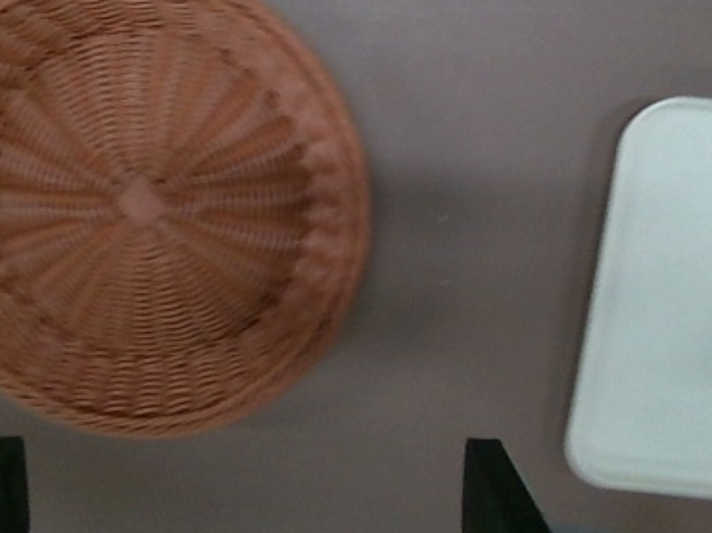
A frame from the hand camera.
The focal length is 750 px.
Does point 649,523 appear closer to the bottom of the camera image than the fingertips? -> yes
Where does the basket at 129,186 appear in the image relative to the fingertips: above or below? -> above
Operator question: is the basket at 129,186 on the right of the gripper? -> no
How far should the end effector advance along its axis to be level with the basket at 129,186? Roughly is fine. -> 327 millimeters
